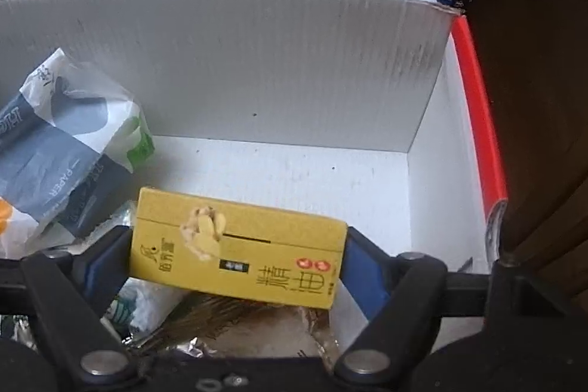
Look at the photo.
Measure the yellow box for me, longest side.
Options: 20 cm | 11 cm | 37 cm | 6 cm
6 cm
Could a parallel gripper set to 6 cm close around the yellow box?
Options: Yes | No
Yes
